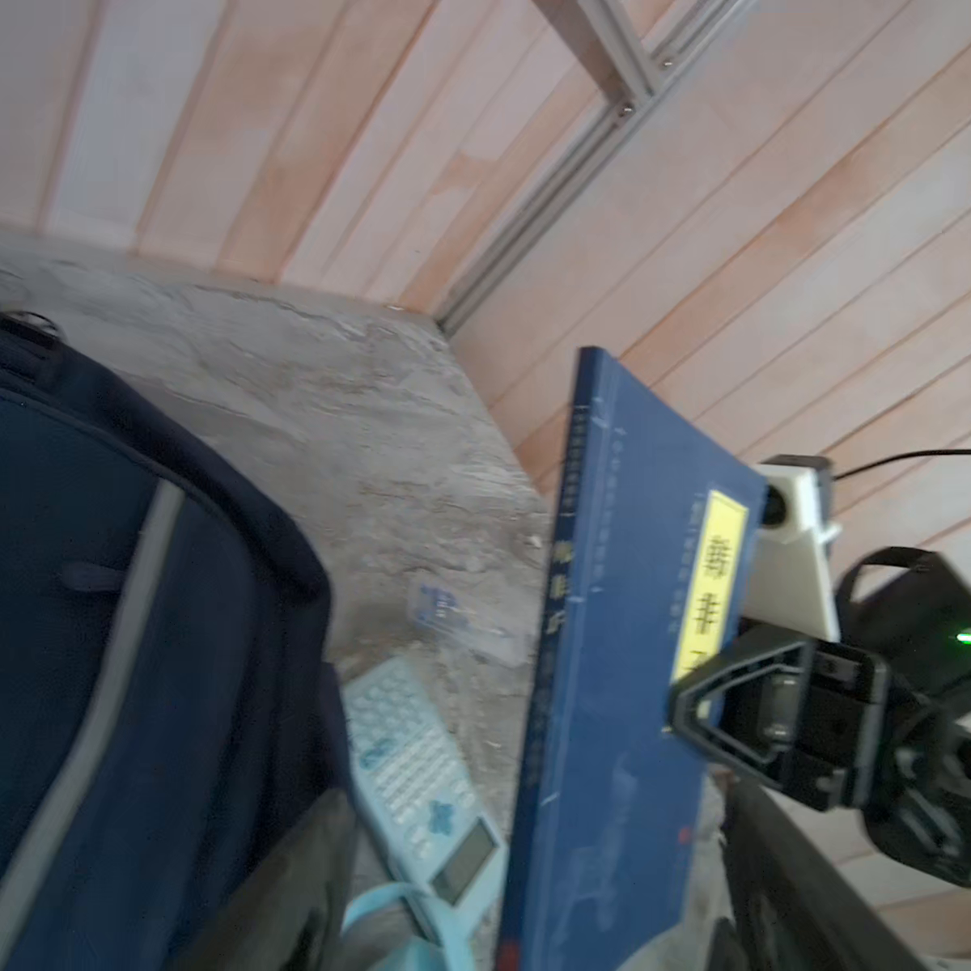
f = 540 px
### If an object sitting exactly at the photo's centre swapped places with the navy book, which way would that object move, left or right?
right

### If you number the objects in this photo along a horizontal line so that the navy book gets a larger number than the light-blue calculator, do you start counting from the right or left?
left

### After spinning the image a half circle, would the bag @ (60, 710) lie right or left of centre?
right

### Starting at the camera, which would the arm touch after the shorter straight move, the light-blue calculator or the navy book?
the navy book

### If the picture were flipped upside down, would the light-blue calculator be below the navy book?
no

